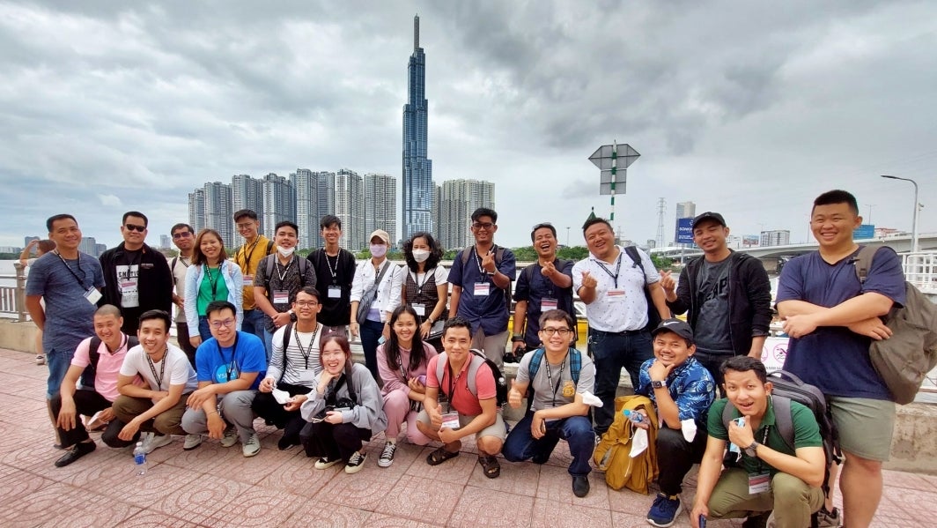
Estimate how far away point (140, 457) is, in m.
2.85
